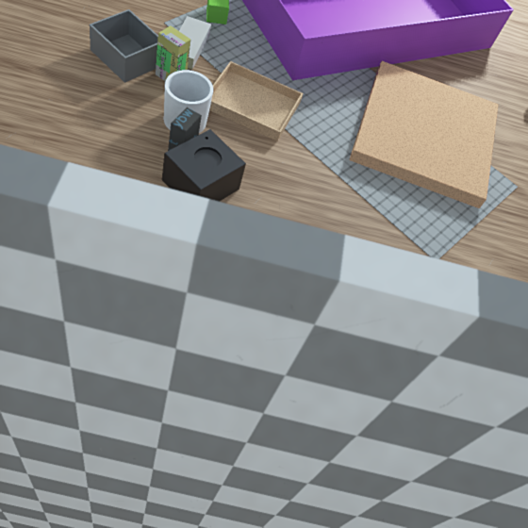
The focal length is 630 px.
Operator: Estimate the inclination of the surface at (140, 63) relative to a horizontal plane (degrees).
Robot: 90
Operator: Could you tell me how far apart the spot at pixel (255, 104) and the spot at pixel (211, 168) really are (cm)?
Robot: 18
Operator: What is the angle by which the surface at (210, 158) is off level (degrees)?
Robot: 0
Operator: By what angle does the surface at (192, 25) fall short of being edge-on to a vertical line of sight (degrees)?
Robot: 90
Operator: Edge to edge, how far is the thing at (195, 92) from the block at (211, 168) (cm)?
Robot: 3
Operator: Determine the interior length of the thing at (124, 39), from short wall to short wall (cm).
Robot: 7
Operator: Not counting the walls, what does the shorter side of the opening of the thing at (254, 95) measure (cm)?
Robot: 8
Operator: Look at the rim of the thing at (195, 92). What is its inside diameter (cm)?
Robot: 5
